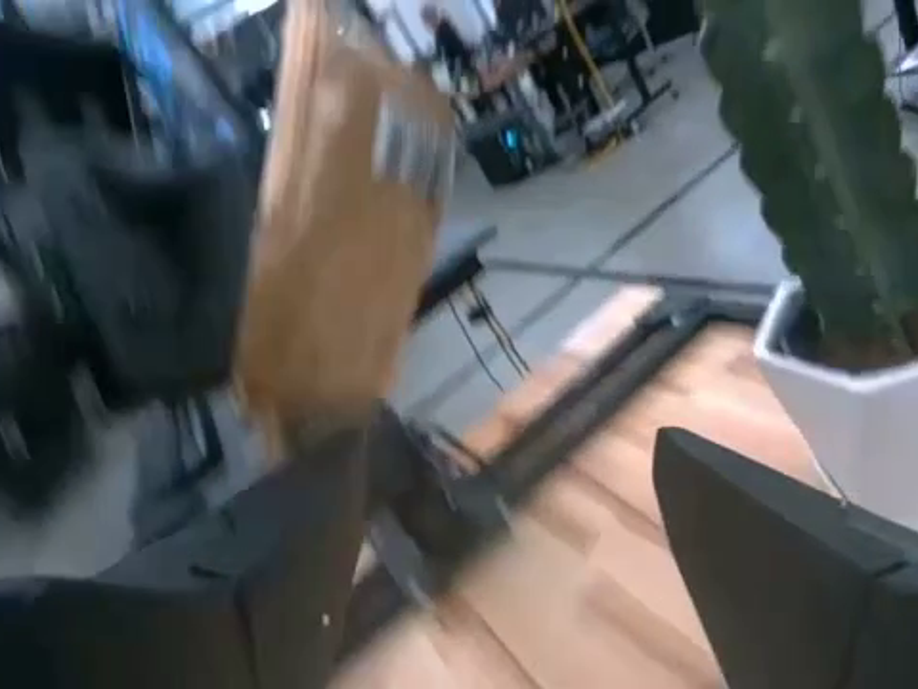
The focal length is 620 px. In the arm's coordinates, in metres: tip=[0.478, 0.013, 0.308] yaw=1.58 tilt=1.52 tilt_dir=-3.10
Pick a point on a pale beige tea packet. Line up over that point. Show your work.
Pale beige tea packet: pixel (337, 211)
Going straight down, the gripper lands: below the picture
Gap right in the picture ~ -0.006 m
Gap up in the picture ~ 0.015 m
Picture right, in the arm's axes = (cos(yaw), sin(yaw)) = (cos(1.58), sin(1.58)) = (-0.009, 1.000)
Picture up, in the arm's axes = (-sin(yaw), cos(yaw)) = (-1.000, -0.009)
Move = gap right * picture right + gap up * picture up = -0.006 * (-0.009, 1.000) + 0.015 * (-1.000, -0.009) = (-0.015, -0.006) m
Goal = tip + move = (0.478, 0.013) + (-0.015, -0.006) = (0.463, 0.007) m
Distance to move = sqrt((-0.015)**2 + (-0.006)**2) = 0.016 m
Lined up before moving (within 0.02 m)? 0.016 < 0.02, so yes
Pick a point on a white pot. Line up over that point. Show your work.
White pot: pixel (894, 364)
Going straight down, the gripper lands: below the picture
Gap right in the picture ~ 0.150 m
Gap up in the picture ~ 0.211 m
Picture right, in the arm's axes = (cos(yaw), sin(yaw)) = (cos(1.58), sin(1.58)) = (-0.009, 1.000)
Picture up, in the arm's axes = (-sin(yaw), cos(yaw)) = (-1.000, -0.009)
Move = gap right * picture right + gap up * picture up = 0.150 * (-0.009, 1.000) + 0.211 * (-1.000, -0.009) = (-0.212, 0.148) m
Goal = tip + move = (0.478, 0.013) + (-0.212, 0.148) = (0.266, 0.161) m
Distance to move = sqrt((-0.212)**2 + 0.148**2) = 0.259 m
Lined up before moving (within 0.02 m)? 0.259 >= 0.02, so no
